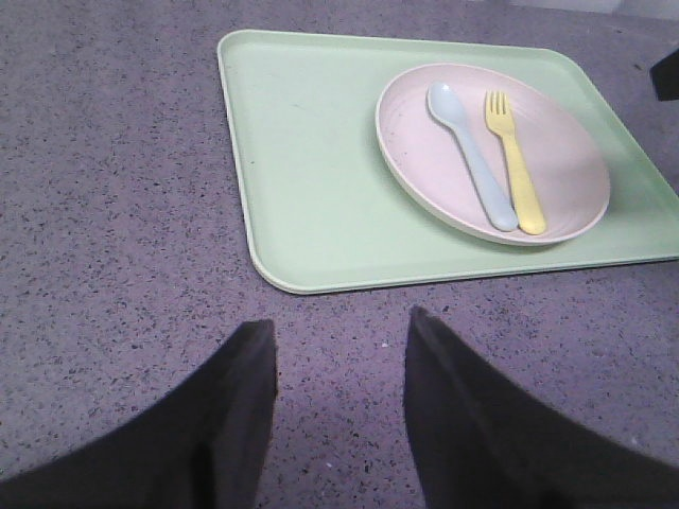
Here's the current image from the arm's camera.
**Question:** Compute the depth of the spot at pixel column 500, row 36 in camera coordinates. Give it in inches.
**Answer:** 22.9 inches

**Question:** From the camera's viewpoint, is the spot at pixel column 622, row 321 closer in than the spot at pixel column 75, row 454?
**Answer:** Nope

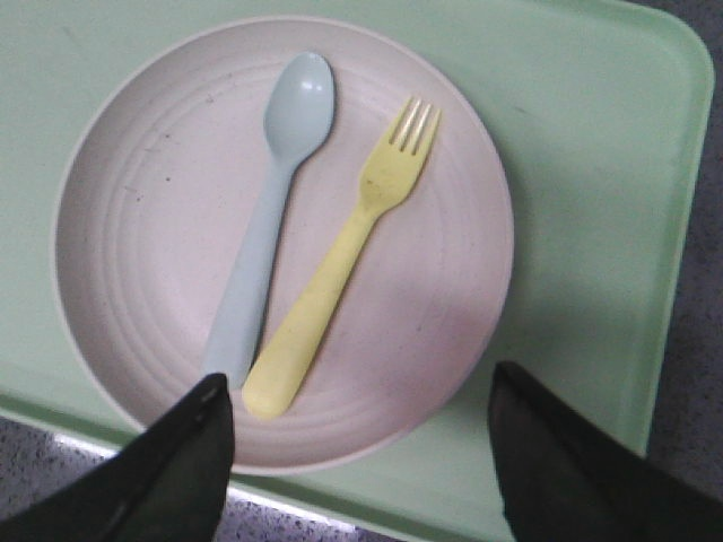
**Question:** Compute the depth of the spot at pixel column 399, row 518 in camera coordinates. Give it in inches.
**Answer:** 9.6 inches

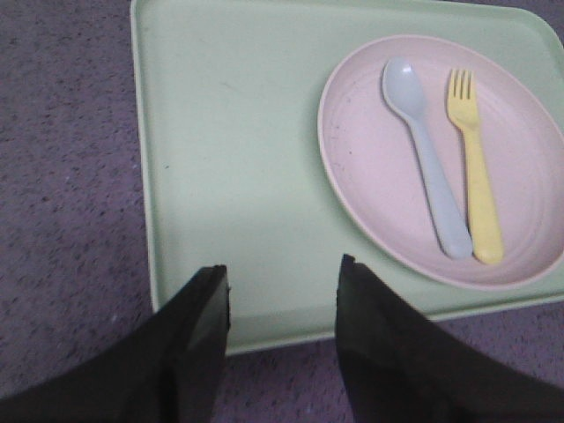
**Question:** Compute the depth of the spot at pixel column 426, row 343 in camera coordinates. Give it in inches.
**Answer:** 3.0 inches

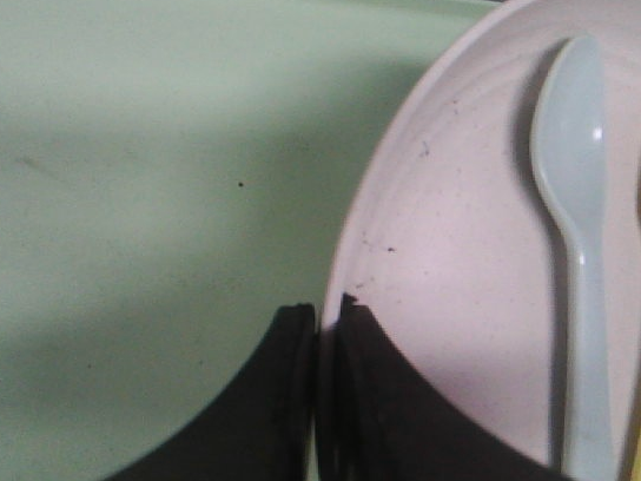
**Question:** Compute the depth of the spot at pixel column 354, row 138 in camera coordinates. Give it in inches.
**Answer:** 9.9 inches

